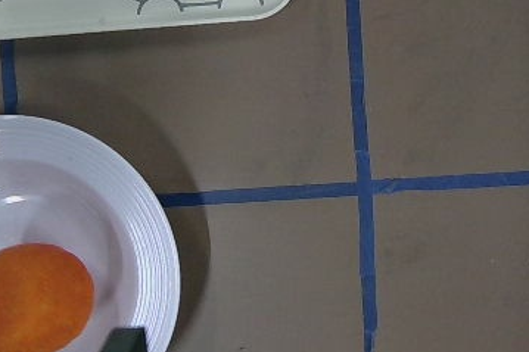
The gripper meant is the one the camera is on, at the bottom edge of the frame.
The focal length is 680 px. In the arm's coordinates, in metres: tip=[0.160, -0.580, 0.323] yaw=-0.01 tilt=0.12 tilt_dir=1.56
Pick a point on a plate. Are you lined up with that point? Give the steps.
Plate: at (2, 180)
Spot straight below the gripper: (321, 184)
Error right in the image ≈ -0.219 m
Error up in the image ≈ 0.008 m
Image right, in the arm's axes = (cos(yaw), sin(yaw)) = (cos(-0.01), sin(-0.01)) = (1.000, -0.010)
Image up, in the arm's axes = (-sin(yaw), cos(yaw)) = (0.010, 1.000)
Move = error right × image right + error up × image up = -0.219 × (1.000, -0.010) + 0.008 × (0.010, 1.000) = (-0.219, 0.010) m
Goal = tip + move = (0.160, -0.580) + (-0.219, 0.010) = (-0.059, -0.570) m
Length of the move = √((-0.219)² + 0.010²) = 0.219 m
Lined up (within 0.02 m)? 0.219 ≥ 0.02, so no
